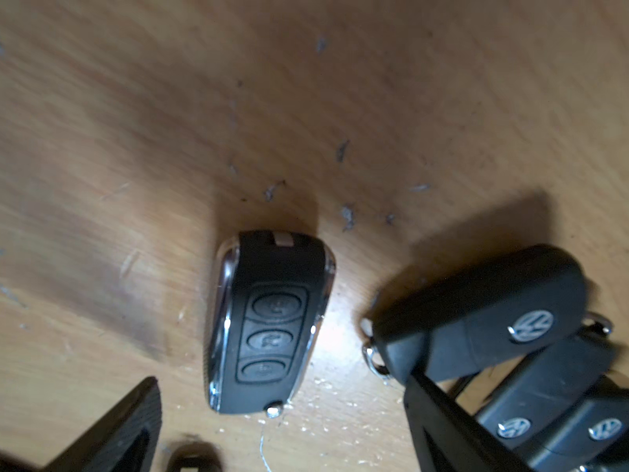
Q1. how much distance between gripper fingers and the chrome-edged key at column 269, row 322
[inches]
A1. 1.4 in

